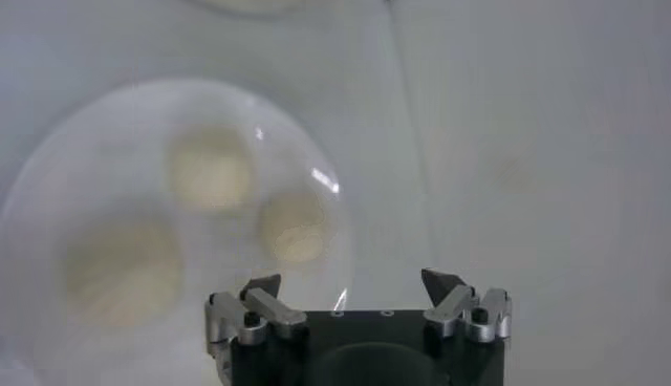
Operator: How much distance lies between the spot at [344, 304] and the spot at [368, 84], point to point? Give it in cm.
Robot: 32.3
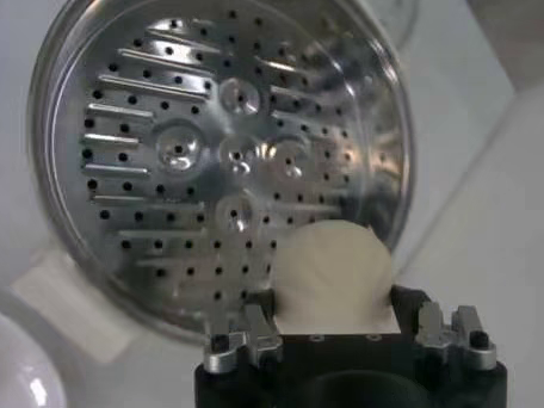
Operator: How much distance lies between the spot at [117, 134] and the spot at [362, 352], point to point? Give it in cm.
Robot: 25.8
